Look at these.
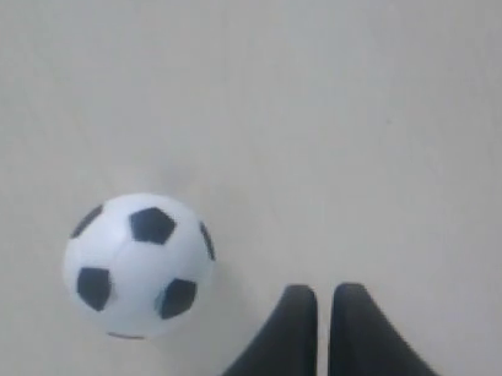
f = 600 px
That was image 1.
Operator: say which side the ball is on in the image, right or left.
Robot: Left.
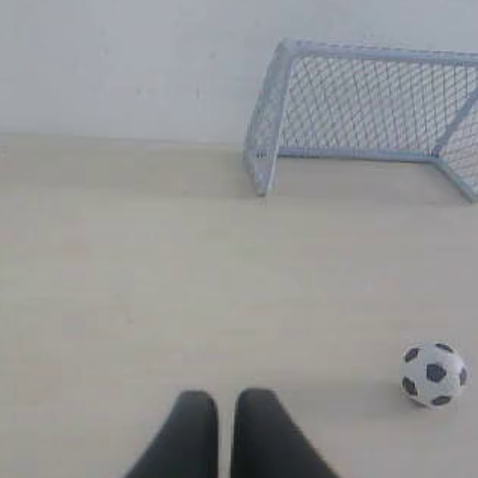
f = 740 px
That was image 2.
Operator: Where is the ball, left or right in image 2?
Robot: Right.
